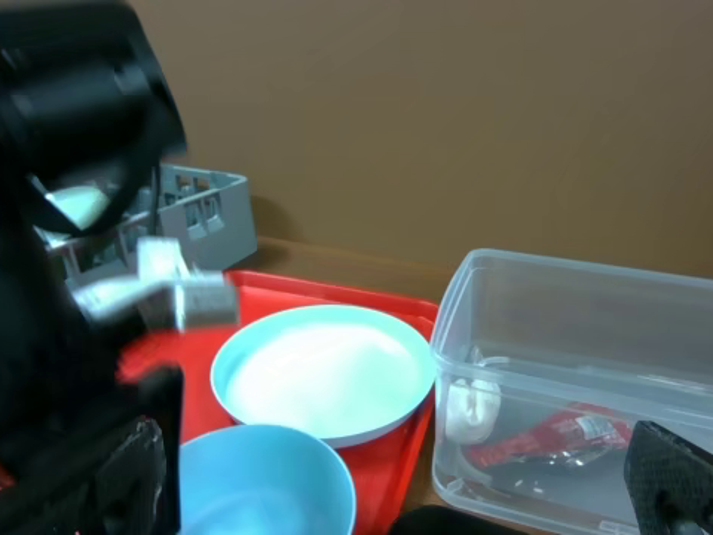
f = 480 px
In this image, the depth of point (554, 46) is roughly 0.49m.
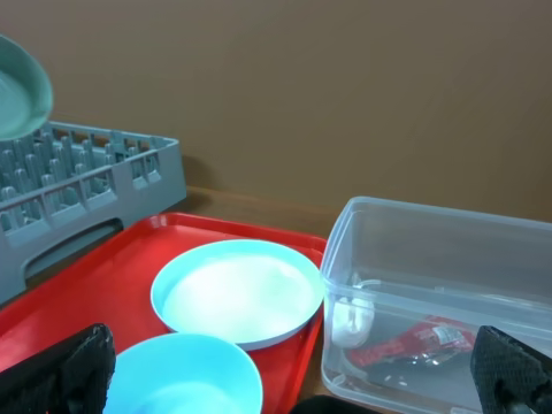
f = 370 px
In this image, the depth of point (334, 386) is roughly 0.30m.
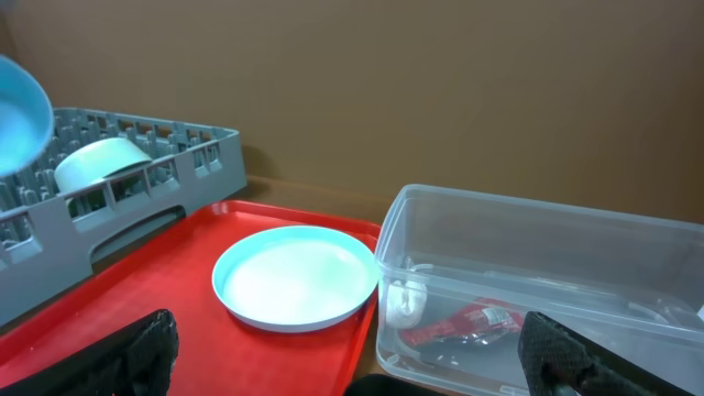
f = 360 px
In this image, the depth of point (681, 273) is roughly 0.37m.
